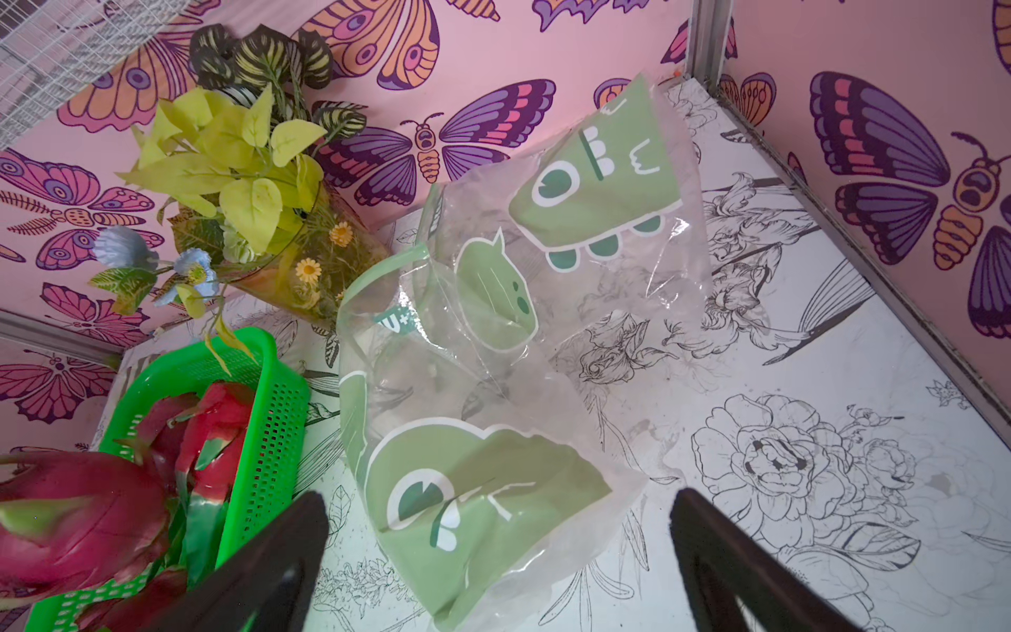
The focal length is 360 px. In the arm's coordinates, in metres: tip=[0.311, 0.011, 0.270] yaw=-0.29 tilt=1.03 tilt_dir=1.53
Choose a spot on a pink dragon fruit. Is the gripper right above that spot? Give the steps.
Pink dragon fruit: pixel (82, 507)
Spot straight below the gripper: (612, 522)
Gap right in the image ≈ -0.437 m
Gap up in the image ≈ 0.006 m
Image right, in the arm's axes = (cos(yaw), sin(yaw)) = (cos(-0.29), sin(-0.29)) = (0.958, -0.286)
Image up, in the arm's axes = (-sin(yaw), cos(yaw)) = (0.286, 0.958)
Move = gap right × image right + gap up × image up = -0.437 × (0.958, -0.286) + 0.006 × (0.286, 0.958) = (-0.417, 0.131) m
Goal = tip + move = (0.311, 0.011) + (-0.417, 0.131) = (-0.106, 0.142) m
Distance to move = √((-0.417)² + 0.131²) = 0.437 m
Lined up (within 0.02 m)? 0.437 ≥ 0.02, so no
